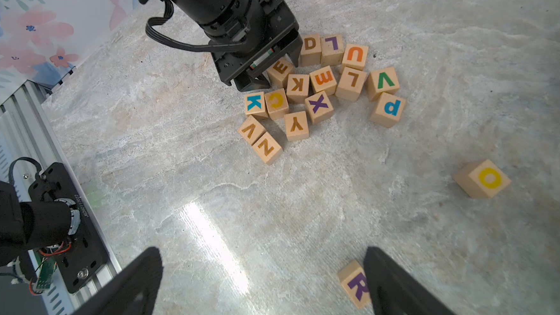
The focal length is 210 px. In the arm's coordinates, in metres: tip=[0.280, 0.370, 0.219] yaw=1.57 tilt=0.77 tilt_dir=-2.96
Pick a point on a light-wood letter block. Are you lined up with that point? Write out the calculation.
Light-wood letter block: pixel (388, 108)
Spot straight below the gripper: (293, 223)
Error right in the picture: about 0.125 m
Error up in the picture: about 0.132 m
Picture right, in the arm's axes = (cos(yaw), sin(yaw)) = (cos(1.57), sin(1.57)) = (0.001, 1.000)
Picture up, in the arm's axes = (-sin(yaw), cos(yaw)) = (-1.000, 0.001)
Move = error right * picture right + error up * picture up = 0.125 * (0.001, 1.000) + 0.132 * (-1.000, 0.001) = (-0.132, 0.125) m
New position = tip + move = (0.280, 0.370) + (-0.132, 0.125) = (0.148, 0.495) m
Length of the move = sqrt((-0.132)^2 + 0.125^2) = 0.182 m
Lined up (within 0.02 m)? 0.182 >= 0.02, so no
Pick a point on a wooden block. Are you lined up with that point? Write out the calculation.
Wooden block: pixel (353, 280)
Spot straight below the gripper: (293, 223)
Error right in the picture: about 0.066 m
Error up in the picture: about -0.052 m
Picture right, in the arm's axes = (cos(yaw), sin(yaw)) = (cos(1.57), sin(1.57)) = (0.001, 1.000)
Picture up, in the arm's axes = (-sin(yaw), cos(yaw)) = (-1.000, 0.001)
Move = error right * picture right + error up * picture up = 0.066 * (0.001, 1.000) + (-0.052) * (-1.000, 0.001) = (0.052, 0.066) m
New position = tip + move = (0.280, 0.370) + (0.052, 0.066) = (0.332, 0.436) m
Length of the move = sqrt(0.052^2 + 0.066^2) = 0.084 m
Lined up (within 0.02 m)? 0.084 >= 0.02, so no
